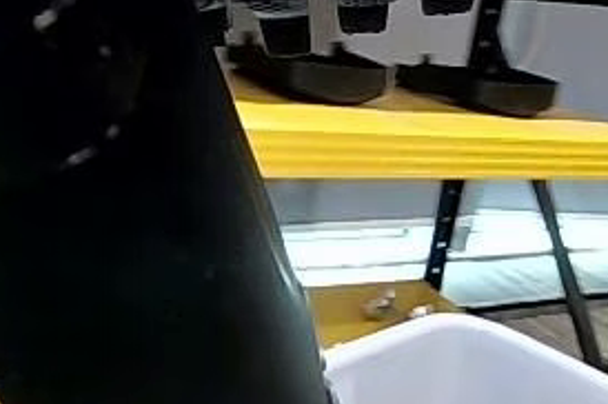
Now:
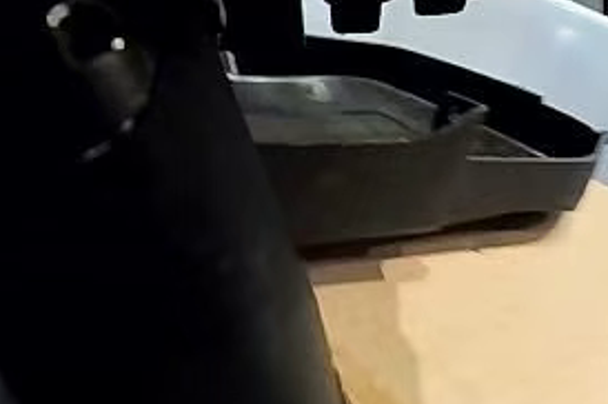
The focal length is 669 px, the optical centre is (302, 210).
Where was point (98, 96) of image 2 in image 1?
on the gripper
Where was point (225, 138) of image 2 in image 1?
on the gripper
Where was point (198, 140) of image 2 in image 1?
on the gripper
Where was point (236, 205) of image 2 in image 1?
on the gripper
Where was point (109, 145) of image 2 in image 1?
on the gripper
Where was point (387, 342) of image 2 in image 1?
out of view
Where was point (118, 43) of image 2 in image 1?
on the gripper
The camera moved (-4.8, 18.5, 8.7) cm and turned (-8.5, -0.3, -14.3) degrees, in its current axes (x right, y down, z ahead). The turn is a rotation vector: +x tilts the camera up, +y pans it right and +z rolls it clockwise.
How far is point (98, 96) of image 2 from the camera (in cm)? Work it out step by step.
In image 1: it moves with the camera, so can't triangulate
Depth by eye ≈ 6.1 cm
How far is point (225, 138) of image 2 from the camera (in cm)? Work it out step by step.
In image 1: it moves with the camera, so can't triangulate
Depth by eye ≈ 7.2 cm
